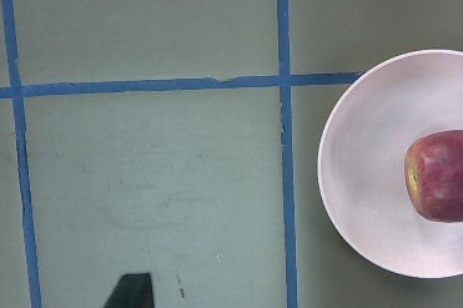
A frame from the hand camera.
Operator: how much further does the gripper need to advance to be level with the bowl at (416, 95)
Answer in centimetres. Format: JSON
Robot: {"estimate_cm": 35.9}
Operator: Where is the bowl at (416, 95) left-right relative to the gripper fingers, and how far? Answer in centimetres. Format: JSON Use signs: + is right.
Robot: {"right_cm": 9.3}
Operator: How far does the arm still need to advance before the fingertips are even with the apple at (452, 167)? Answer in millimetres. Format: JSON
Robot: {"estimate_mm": 284}
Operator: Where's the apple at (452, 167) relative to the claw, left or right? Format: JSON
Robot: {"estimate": "right"}
